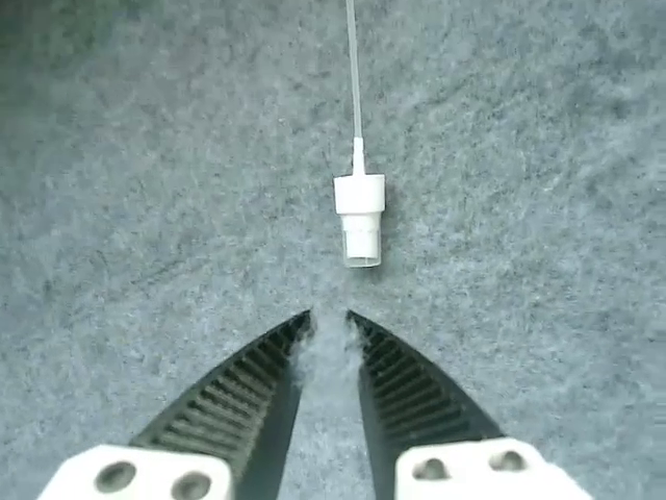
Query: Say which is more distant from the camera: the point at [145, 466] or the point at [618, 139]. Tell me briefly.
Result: Farther: the point at [618, 139]
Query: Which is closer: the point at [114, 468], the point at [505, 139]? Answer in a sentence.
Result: The point at [114, 468] is nearer the lens.
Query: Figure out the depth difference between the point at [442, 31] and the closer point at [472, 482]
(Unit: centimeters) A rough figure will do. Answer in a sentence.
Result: The point at [442, 31] is 14 cm farther back.
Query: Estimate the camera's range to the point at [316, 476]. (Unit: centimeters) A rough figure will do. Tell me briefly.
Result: Looks like 24 cm.
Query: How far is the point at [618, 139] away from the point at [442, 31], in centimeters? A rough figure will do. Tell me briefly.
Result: About 9 cm.
